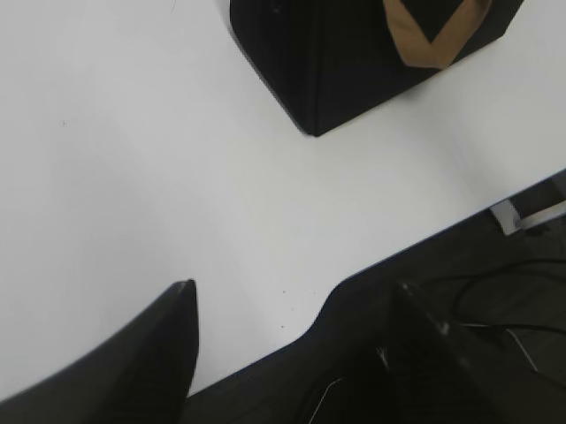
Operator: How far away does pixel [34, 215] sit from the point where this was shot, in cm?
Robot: 32.1 centimetres
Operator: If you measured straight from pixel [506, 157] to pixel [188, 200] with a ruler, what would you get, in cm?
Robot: 26.8 centimetres
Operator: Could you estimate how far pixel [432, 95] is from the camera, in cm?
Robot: 39.3 centimetres
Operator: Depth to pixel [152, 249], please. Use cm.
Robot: 31.6 centimetres
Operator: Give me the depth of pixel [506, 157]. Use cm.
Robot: 37.4 centimetres
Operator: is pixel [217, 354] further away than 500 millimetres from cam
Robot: nope
